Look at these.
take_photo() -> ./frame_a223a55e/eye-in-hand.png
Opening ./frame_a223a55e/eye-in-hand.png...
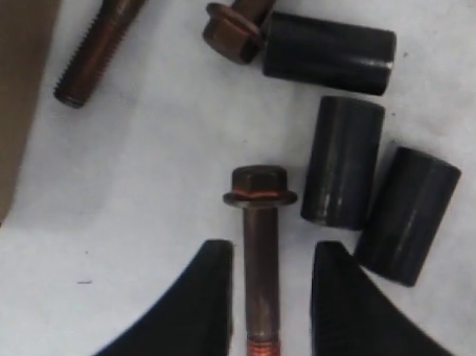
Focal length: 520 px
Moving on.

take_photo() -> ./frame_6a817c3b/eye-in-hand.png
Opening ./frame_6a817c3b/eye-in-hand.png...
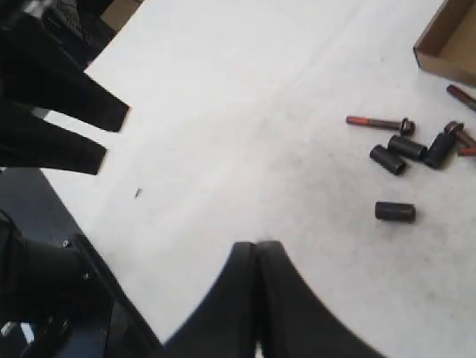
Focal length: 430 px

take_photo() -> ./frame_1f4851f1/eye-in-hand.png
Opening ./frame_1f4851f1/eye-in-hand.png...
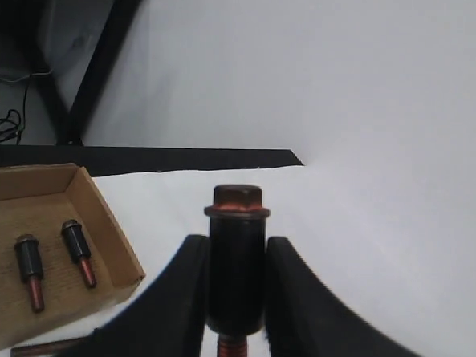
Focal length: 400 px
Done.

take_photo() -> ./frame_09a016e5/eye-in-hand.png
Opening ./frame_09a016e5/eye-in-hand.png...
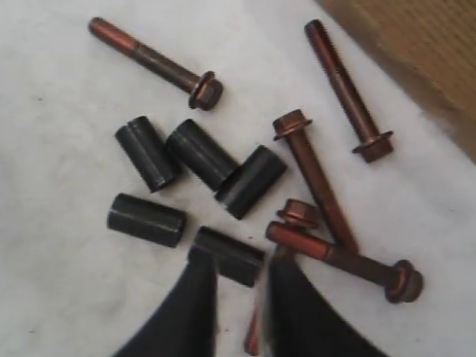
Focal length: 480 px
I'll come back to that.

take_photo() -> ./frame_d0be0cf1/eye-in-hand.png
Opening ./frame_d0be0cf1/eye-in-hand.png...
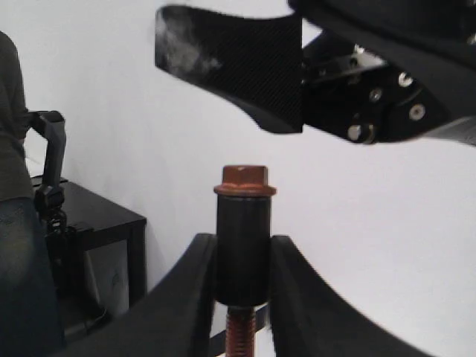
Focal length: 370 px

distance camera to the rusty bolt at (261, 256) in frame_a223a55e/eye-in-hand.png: 14.2 centimeters
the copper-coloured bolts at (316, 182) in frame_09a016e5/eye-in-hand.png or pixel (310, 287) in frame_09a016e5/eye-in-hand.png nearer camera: Pixel (310, 287) in frame_09a016e5/eye-in-hand.png
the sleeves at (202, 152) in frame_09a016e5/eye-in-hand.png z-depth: 21.7 centimeters
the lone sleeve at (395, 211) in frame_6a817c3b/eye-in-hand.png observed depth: 40.0 centimeters
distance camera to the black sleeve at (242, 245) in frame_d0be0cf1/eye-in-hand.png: 10.8 centimeters
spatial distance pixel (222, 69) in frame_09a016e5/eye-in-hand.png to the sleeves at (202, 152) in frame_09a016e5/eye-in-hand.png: 4.6 centimeters
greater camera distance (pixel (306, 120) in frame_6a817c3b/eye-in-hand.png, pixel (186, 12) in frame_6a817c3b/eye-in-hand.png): Pixel (186, 12) in frame_6a817c3b/eye-in-hand.png
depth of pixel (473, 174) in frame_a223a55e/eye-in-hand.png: 14.6 centimeters
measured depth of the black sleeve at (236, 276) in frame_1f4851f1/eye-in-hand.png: 11.0 centimeters
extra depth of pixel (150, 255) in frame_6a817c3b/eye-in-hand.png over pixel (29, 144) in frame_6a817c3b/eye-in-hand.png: 33.4 centimeters
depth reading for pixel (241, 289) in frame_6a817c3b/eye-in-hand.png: 9.1 centimeters
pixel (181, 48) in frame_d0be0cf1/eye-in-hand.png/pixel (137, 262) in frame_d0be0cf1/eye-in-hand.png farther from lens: Pixel (137, 262) in frame_d0be0cf1/eye-in-hand.png
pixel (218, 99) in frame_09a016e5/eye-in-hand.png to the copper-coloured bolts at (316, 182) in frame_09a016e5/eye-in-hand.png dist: 6.1 centimeters
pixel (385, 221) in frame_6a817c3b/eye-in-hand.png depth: 41.7 centimeters
